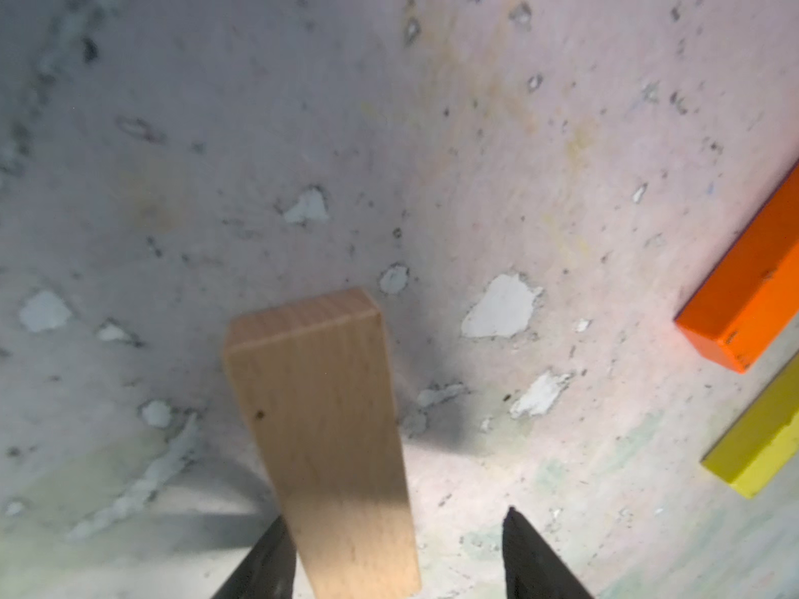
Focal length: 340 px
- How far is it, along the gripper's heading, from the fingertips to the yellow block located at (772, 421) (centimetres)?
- 5.4 centimetres.
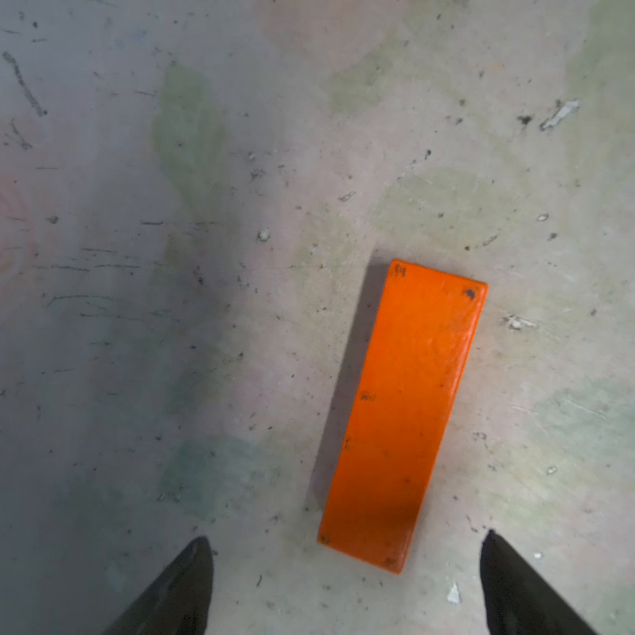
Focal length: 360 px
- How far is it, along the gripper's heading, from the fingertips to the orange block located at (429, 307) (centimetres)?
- 3.2 centimetres.
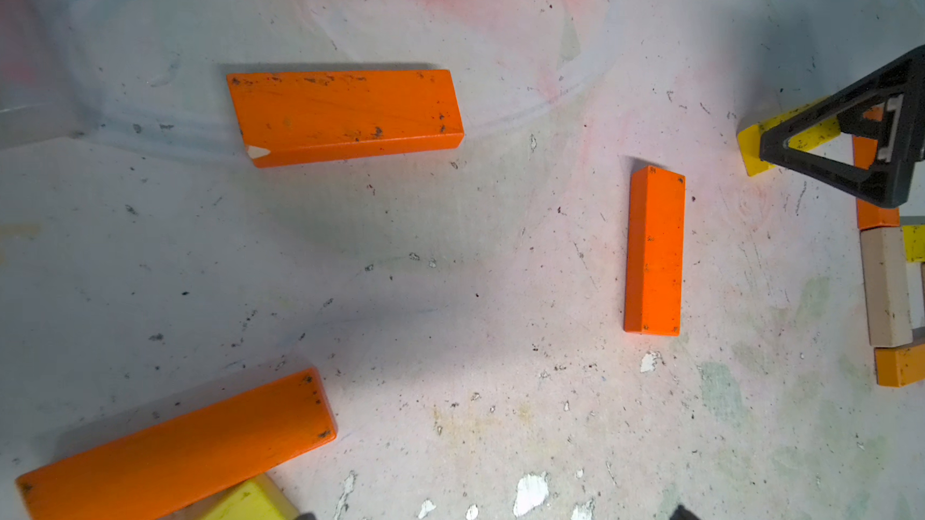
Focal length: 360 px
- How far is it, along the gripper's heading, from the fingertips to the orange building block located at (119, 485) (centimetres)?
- 2.2 centimetres.
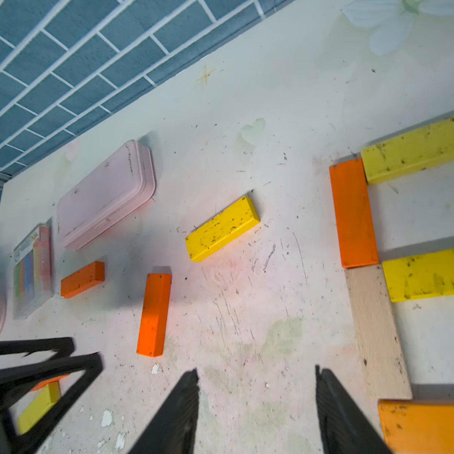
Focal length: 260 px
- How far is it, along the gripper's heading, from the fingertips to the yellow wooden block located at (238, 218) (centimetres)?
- 19.2 centimetres.
